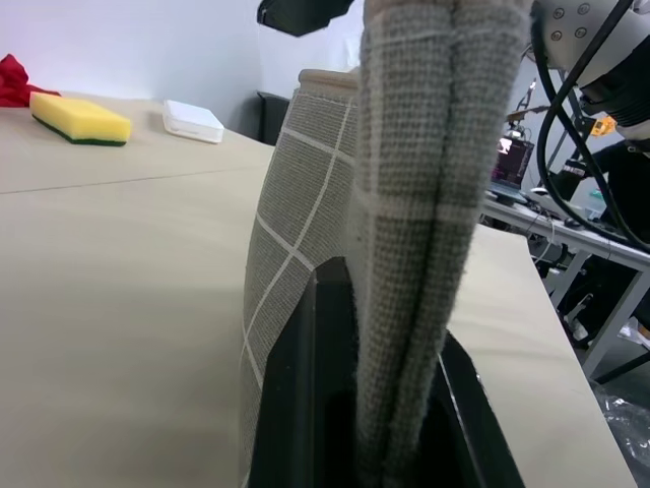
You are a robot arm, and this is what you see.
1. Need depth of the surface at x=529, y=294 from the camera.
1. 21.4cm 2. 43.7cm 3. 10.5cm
2. 43.7cm
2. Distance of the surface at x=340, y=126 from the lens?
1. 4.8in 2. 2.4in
1. 4.8in
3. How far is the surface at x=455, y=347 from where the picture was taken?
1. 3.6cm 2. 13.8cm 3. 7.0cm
3. 7.0cm
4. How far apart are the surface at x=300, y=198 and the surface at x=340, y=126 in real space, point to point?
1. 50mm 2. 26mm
2. 26mm
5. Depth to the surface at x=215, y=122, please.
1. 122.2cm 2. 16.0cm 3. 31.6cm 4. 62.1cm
4. 62.1cm
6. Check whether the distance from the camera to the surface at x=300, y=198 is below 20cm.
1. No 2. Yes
2. Yes
